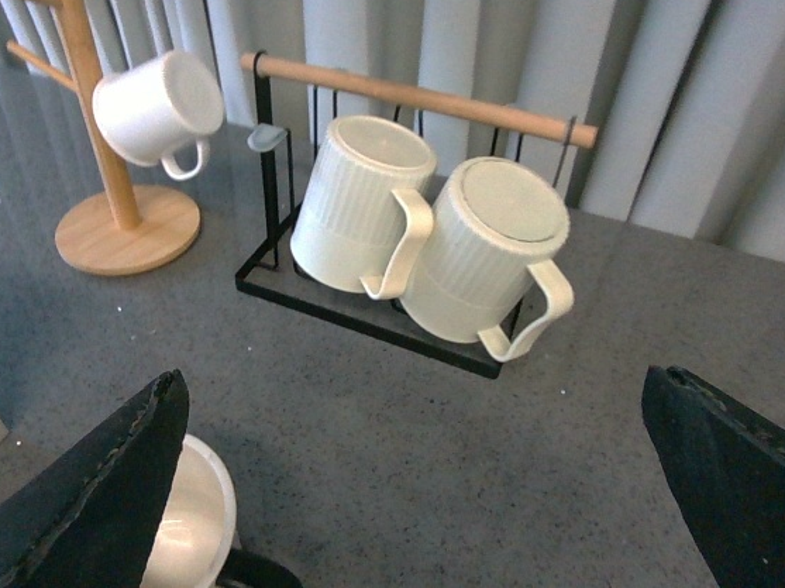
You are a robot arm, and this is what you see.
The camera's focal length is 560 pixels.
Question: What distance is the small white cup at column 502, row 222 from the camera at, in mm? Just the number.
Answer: 315

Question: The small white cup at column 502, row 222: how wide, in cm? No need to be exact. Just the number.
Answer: 8

